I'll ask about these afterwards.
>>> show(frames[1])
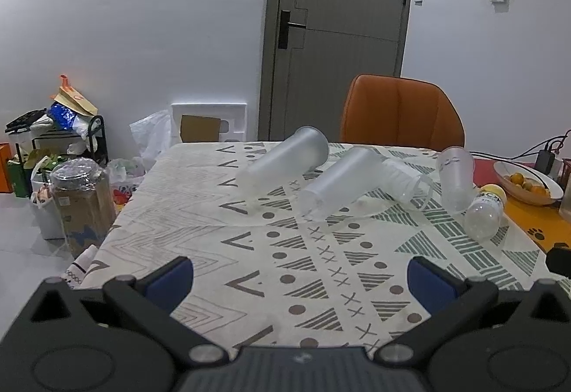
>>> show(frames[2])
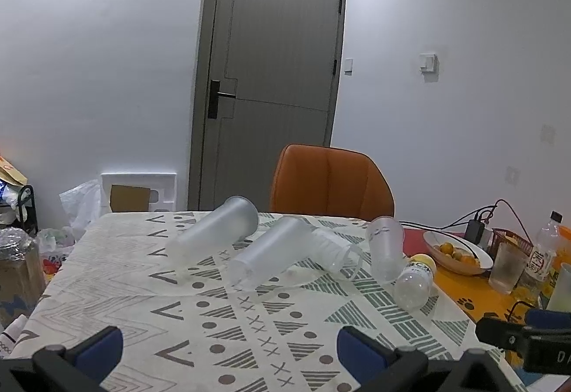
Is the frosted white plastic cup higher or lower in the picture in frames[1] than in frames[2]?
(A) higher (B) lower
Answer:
(A) higher
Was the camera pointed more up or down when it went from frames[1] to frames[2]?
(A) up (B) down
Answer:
(A) up
